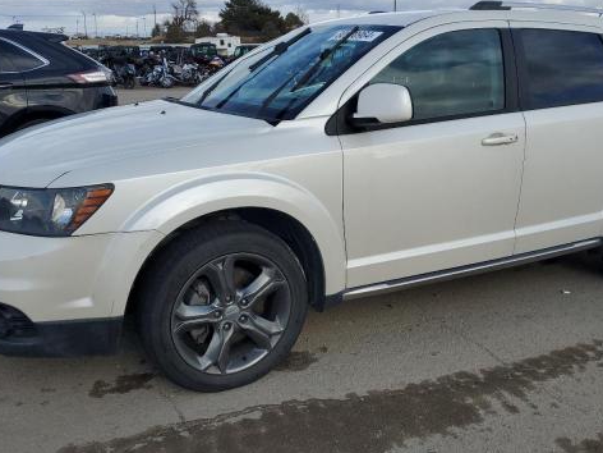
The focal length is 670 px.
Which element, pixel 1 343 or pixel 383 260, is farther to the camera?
pixel 383 260

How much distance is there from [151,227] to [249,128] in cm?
72

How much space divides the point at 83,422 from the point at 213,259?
3.01 ft

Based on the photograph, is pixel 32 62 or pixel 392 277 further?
pixel 32 62

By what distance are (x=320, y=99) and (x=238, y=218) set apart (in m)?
0.71

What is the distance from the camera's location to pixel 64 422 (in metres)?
3.05

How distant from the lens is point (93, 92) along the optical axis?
7.81 m

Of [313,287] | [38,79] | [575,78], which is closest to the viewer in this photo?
[313,287]

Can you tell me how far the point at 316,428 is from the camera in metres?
2.97

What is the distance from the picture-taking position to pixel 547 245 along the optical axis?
160 inches

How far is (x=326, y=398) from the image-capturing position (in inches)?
126

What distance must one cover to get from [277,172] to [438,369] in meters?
1.34

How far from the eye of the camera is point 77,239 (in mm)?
2815

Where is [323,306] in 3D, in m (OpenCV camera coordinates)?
(0.11, 0.41, 3.45)

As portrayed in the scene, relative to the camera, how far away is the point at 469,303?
171 inches

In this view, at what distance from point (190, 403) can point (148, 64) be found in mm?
28280

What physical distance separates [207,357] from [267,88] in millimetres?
1510

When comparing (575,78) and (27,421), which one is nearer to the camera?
(27,421)

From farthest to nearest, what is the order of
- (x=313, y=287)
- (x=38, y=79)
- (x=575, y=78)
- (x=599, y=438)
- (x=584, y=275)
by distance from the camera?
(x=38, y=79) → (x=584, y=275) → (x=575, y=78) → (x=313, y=287) → (x=599, y=438)

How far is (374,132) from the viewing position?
3354mm

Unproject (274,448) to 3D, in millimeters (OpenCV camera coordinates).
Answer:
(-113, 918, 2830)

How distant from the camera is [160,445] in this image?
113 inches

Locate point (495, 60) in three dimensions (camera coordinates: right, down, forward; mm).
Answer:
(1102, -942, 3779)
